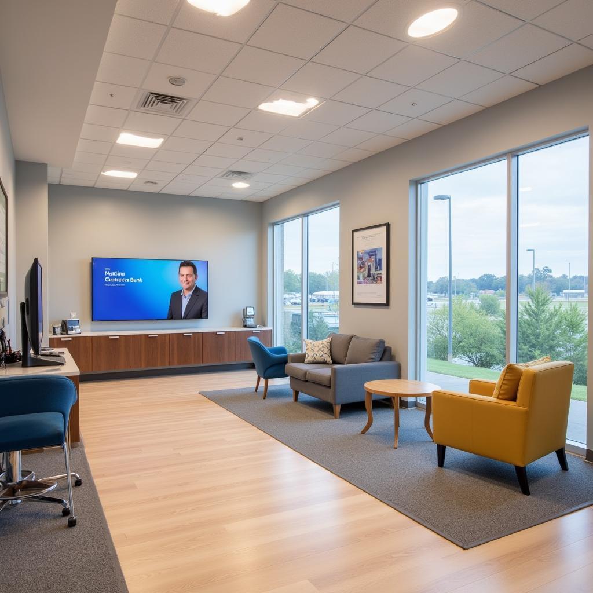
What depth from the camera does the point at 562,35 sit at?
11.1 feet

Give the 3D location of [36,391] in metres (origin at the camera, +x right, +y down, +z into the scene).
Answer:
(-1.54, 0.56, 2.90)

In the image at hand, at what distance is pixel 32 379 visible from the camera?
289 centimetres

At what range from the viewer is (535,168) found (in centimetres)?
452

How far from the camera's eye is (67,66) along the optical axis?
3.46m

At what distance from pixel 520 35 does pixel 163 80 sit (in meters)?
2.73

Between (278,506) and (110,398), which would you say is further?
(110,398)

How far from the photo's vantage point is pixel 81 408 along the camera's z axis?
582cm

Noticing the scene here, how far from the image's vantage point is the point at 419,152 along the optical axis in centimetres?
559

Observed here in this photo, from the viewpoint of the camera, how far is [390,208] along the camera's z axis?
6074 mm

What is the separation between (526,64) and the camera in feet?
12.5

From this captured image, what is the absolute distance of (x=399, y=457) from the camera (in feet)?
13.2

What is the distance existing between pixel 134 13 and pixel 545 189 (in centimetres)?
363

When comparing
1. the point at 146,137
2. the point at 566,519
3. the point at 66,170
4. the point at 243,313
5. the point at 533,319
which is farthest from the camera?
the point at 243,313

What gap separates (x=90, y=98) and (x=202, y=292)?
501cm

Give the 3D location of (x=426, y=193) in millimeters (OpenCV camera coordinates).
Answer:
(1544, -1221, 5832)

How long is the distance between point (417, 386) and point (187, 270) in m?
5.29

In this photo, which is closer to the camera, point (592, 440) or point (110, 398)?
point (592, 440)

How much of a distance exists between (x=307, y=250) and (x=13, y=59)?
18.1 feet

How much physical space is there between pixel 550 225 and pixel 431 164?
152cm

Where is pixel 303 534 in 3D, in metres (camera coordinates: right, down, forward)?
(0.04, 1.33, 2.74)

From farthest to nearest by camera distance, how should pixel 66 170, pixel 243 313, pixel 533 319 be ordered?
pixel 243 313, pixel 66 170, pixel 533 319
